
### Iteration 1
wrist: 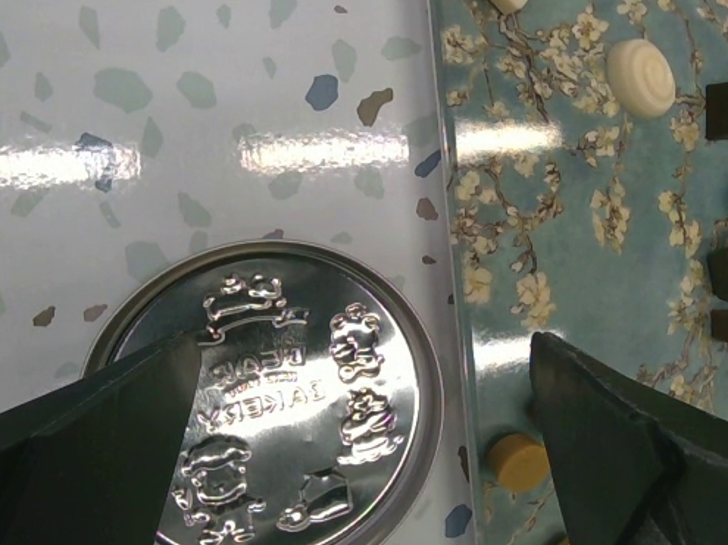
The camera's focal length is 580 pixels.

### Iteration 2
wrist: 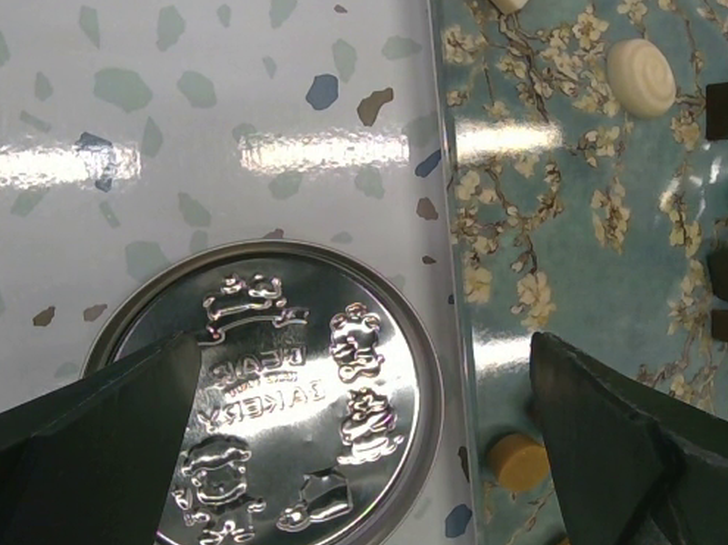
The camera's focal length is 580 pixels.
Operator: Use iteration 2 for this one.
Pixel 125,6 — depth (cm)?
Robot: 21.0 cm, roughly.
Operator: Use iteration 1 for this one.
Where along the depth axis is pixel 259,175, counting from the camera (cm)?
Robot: It's 22.7 cm away.
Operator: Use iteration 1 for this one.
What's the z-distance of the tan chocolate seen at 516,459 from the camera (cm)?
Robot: The camera is 24.0 cm from the tan chocolate seen at 516,459.
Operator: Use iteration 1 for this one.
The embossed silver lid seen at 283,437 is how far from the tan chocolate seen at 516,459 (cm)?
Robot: They're about 9.7 cm apart.
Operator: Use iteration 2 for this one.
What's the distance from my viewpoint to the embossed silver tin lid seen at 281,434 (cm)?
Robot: Its depth is about 23.5 cm.
